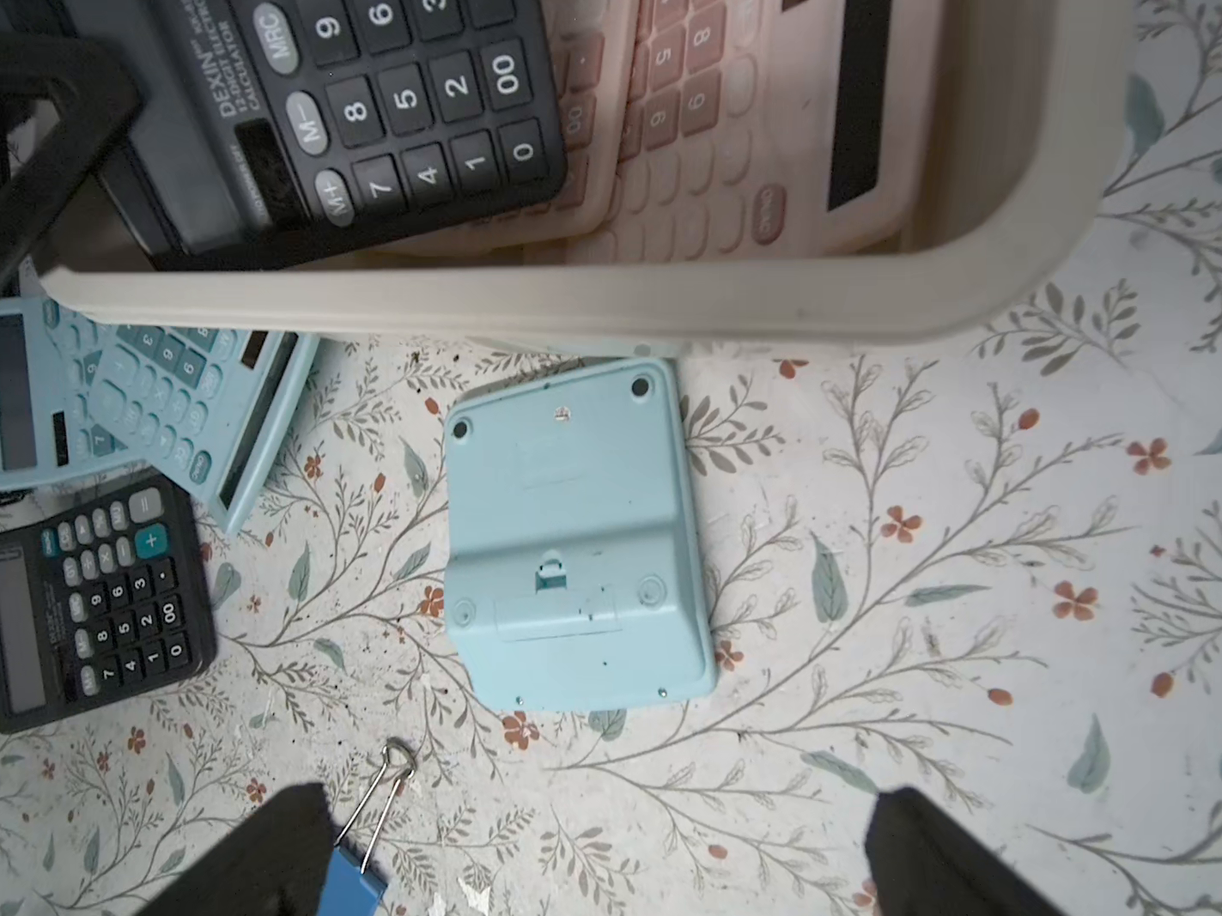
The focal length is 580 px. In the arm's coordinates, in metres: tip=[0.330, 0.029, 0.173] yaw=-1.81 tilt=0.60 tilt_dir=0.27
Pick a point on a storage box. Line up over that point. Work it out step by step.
Storage box: at (1033, 63)
Going straight down, the gripper lands at: (729, 630)
Offset right in the image ≈ 0.071 m
Offset up in the image ≈ 0.120 m
Image right, in the arm's axes = (cos(yaw), sin(yaw)) = (cos(-1.81), sin(-1.81)) = (-0.237, -0.972)
Image up, in the arm's axes = (-sin(yaw), cos(yaw)) = (0.972, -0.237)
Move = offset right × image right + offset up × image up = 0.071 × (-0.237, -0.972) + 0.120 × (0.972, -0.237) = (0.100, -0.097) m
Goal = tip + move = (0.330, 0.029) + (0.100, -0.097) = (0.430, -0.068) m
Length of the move = √(0.100² + (-0.097)²) = 0.139 m
Lined up already (within 0.02 m)? 0.139 ≥ 0.02, so no
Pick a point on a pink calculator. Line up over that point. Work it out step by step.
Pink calculator: at (781, 77)
Going straight down, the gripper lands at: (729, 630)
Offset right in the image ≈ 0.026 m
Offset up in the image ≈ 0.179 m
Image right, in the arm's axes = (cos(yaw), sin(yaw)) = (cos(-1.81), sin(-1.81)) = (-0.237, -0.972)
Image up, in the arm's axes = (-sin(yaw), cos(yaw)) = (0.972, -0.237)
Move = offset right × image right + offset up × image up = 0.026 × (-0.237, -0.972) + 0.179 × (0.972, -0.237) = (0.168, -0.068) m
Goal = tip + move = (0.330, 0.029) + (0.168, -0.068) = (0.498, -0.039) m
Length of the move = √(0.168² + (-0.068)²) = 0.181 m
Lined up already (within 0.02 m)? 0.181 ≥ 0.02, so no
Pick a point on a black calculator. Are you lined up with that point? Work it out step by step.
Black calculator: at (94, 628)
Going straight down, the gripper lands at: (729, 630)
Offset right in the image ≈ -0.392 m
Offset up in the image ≈ -0.021 m
Image right, in the arm's axes = (cos(yaw), sin(yaw)) = (cos(-1.81), sin(-1.81)) = (-0.237, -0.972)
Image up, in the arm's axes = (-sin(yaw), cos(yaw)) = (0.972, -0.237)
Move = offset right × image right + offset up × image up = -0.392 × (-0.237, -0.972) + (-0.021) × (0.972, -0.237) = (0.072, 0.386) m
Goal = tip + move = (0.330, 0.029) + (0.072, 0.386) = (0.402, 0.415) m
Length of the move = √(0.072² + 0.386²) = 0.393 m
Lined up (within 0.02 m)? 0.393 ≥ 0.02, so no
